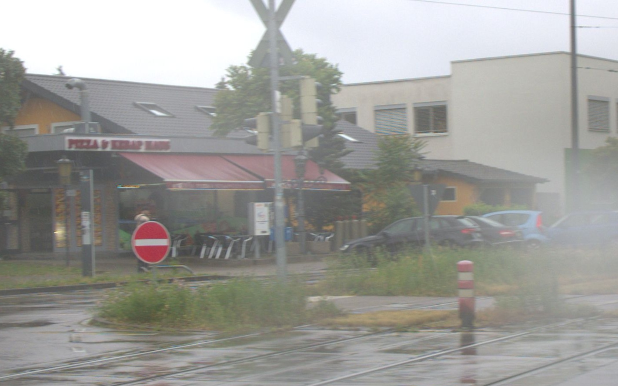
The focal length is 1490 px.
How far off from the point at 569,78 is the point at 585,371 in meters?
63.1

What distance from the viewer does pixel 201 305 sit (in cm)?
1927

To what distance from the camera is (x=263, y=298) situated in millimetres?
19771

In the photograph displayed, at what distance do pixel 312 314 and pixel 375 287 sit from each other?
500 cm

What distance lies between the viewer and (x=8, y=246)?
47.1m

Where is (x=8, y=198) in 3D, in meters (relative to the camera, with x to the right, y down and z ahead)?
(-8.01, 0.14, 39.58)

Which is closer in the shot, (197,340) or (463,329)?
(463,329)

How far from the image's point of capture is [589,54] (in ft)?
250

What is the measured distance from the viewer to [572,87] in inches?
2951

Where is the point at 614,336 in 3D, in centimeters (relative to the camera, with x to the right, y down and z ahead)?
(343, 160, 1675)

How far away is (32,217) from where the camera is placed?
158 ft

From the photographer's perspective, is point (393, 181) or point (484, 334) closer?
point (484, 334)

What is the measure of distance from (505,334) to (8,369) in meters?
6.86

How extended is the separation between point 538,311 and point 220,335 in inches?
172

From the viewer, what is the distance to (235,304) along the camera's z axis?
19.5 meters

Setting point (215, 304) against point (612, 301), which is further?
point (612, 301)

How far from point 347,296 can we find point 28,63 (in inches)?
695

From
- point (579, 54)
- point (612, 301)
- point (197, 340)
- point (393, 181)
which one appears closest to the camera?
point (197, 340)

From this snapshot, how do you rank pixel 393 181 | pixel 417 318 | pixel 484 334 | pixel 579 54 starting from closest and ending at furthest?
pixel 484 334 → pixel 417 318 → pixel 393 181 → pixel 579 54

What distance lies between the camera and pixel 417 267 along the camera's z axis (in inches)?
1059

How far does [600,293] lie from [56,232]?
30699 millimetres

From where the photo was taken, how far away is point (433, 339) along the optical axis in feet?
55.7

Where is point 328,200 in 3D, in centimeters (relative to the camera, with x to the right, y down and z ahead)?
(72, 26, 5511)
